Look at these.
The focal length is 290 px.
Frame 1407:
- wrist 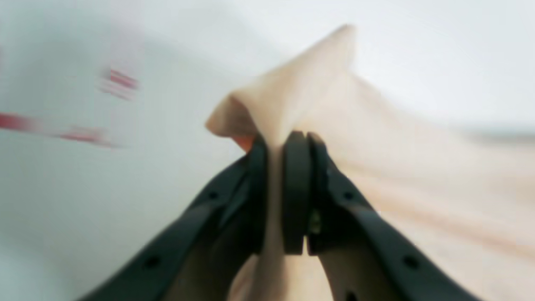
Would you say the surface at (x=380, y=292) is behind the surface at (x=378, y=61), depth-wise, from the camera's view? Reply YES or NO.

NO

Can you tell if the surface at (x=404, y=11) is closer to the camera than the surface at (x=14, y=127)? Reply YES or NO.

NO

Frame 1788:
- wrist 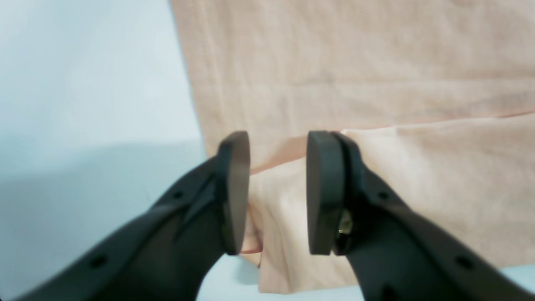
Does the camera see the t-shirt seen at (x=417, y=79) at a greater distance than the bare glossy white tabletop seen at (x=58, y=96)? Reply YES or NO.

NO

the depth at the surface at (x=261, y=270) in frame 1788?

7.4 in

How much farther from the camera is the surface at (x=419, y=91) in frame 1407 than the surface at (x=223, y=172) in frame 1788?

4.4 in

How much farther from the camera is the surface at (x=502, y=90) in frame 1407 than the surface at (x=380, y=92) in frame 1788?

2.2 in

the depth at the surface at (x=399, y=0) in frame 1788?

5.7 in

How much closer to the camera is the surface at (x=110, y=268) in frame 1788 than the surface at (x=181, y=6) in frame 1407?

4.9 in

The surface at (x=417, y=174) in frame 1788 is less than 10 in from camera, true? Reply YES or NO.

YES

